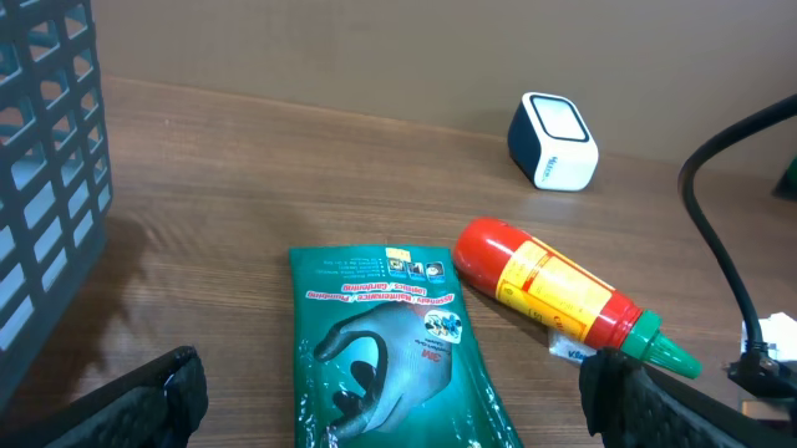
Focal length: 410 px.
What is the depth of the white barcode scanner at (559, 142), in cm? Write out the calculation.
Actual size ~ 11.9 cm
Opposite edges: (508, 136), (597, 147)
Apparent size = sqrt((597 - 508)**2 + (147 - 136)**2) = 90 px
Distance = focal length * actual size / apparent size = 410 * 11.9 / 90 = 54.2 cm
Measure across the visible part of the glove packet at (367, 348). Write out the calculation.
Actual size ~ 12.5 cm
Opposite edges: (295, 350), (477, 345)
Apparent size = sqrt((477 - 295)**2 + (350 - 345)**2) = 182 px
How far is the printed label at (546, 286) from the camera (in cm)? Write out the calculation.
Actual size ~ 7.2 cm
Opposite edges: (508, 263), (596, 317)
Apparent size = sqrt((596 - 508)**2 + (317 - 263)**2) = 103 px
Distance = focal length * actual size / apparent size = 410 * 7.2 / 103 = 28.7 cm
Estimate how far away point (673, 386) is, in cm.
7.2
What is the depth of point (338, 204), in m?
0.414
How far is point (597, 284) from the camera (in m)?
0.291
